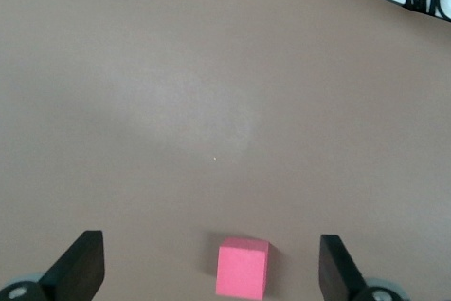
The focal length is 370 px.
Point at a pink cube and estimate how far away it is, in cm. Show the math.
Pixel: (243, 257)
Edge pixels: (218, 266), (266, 270)
Span in pixels = sqrt((266 - 218)^2 + (270 - 266)^2) = 48 px
Physical span: about 6.1 cm
Distance from the camera = focal length * physical span / span in pixels = 370 * 6.1 / 48 = 47.0 cm
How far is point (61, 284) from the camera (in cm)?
11.6
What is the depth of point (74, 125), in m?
0.593
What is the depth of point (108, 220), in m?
0.560
